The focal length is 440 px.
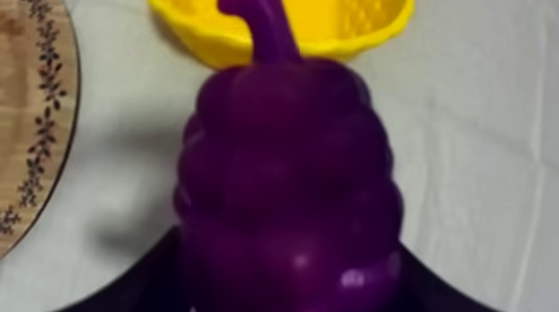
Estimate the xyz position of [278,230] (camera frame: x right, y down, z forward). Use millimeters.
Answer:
(0, 14, 84)

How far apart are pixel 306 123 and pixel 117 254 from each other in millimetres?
269

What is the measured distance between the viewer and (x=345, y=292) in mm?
86

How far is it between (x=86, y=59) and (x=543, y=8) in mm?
482

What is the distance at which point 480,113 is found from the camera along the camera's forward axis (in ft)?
1.261

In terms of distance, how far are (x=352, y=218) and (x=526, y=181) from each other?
0.375 metres

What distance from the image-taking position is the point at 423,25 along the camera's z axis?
1.268 feet

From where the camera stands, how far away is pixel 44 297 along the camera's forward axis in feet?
0.965

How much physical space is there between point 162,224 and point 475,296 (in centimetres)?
27.9

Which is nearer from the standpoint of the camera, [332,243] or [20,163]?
[332,243]

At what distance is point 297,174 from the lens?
3.37 inches

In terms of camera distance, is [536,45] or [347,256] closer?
[347,256]

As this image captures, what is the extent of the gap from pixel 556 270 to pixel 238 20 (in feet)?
1.300

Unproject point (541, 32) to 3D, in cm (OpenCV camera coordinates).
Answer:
(29.4, -13.8, 41.7)

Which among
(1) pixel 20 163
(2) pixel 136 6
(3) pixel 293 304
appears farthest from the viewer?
(2) pixel 136 6

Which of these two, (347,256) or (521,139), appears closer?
(347,256)

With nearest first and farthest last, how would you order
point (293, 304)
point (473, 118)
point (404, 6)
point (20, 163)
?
1. point (293, 304)
2. point (404, 6)
3. point (20, 163)
4. point (473, 118)

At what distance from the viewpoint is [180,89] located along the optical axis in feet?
1.108

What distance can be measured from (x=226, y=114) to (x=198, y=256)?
0.104ft

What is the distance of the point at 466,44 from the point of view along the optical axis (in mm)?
393

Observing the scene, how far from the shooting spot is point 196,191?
97 millimetres

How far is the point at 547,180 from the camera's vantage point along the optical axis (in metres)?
0.390

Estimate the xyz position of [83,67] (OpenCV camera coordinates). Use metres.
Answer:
(-0.159, -0.071, 0.326)
